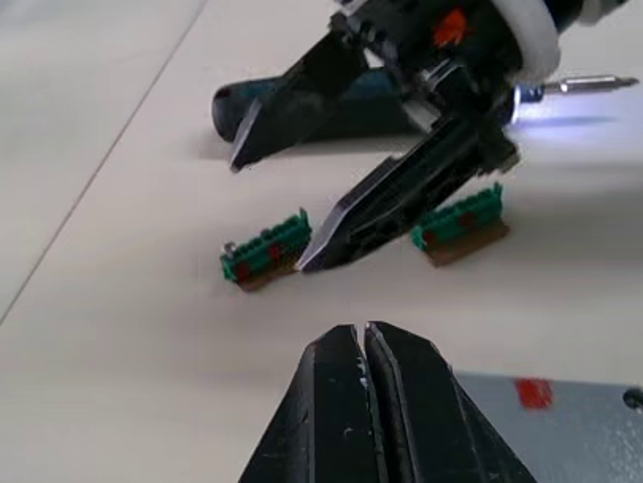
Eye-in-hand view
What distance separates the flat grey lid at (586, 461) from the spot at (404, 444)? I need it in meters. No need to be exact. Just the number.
0.12
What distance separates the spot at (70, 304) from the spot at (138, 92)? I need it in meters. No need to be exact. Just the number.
0.19
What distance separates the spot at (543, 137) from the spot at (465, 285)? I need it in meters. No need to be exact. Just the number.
0.12
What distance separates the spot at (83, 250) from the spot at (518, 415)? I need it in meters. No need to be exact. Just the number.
0.25
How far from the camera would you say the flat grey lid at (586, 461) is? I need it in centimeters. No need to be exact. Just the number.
17
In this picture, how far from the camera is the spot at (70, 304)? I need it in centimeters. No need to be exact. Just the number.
30
